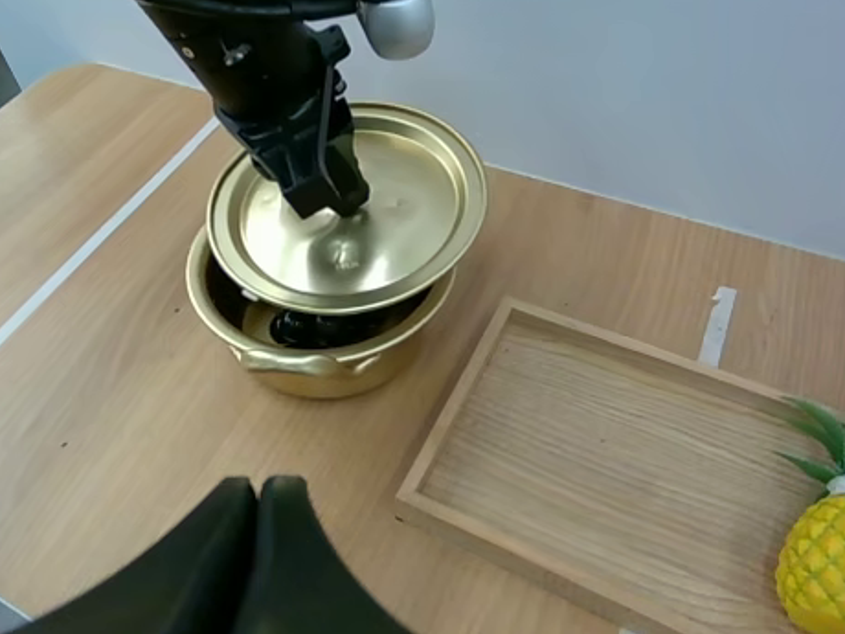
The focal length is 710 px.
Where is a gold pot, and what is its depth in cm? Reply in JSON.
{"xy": [355, 370], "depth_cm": 40.3}
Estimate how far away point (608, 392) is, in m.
0.430
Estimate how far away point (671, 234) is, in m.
0.522
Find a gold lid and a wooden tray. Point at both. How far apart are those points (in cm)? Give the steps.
Gold lid: at (333, 265), depth ≈ 40.1 cm
Wooden tray: at (603, 464), depth ≈ 40.1 cm
Offset in the image plane ≈ 18.9 cm
Depth offset = 40.1 − 40.1 = 0.0 cm
Straight-line distance = √(offset in the image plane² + depth offset²) = √(18.9² + 0.0²) = 18.9 cm
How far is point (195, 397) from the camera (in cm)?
46.2
